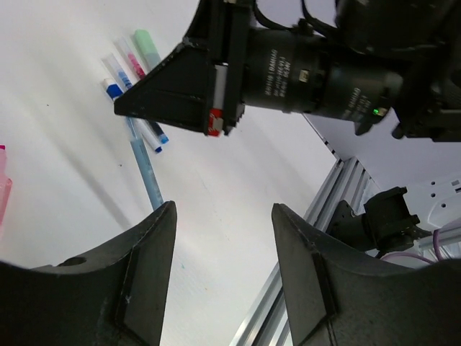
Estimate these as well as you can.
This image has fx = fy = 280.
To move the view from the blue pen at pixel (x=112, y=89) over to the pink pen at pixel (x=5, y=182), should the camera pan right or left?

Left

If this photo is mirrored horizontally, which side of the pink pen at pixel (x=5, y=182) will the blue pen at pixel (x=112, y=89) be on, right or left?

Left

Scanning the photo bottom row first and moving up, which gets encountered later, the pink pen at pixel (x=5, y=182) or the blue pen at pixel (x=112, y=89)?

The blue pen

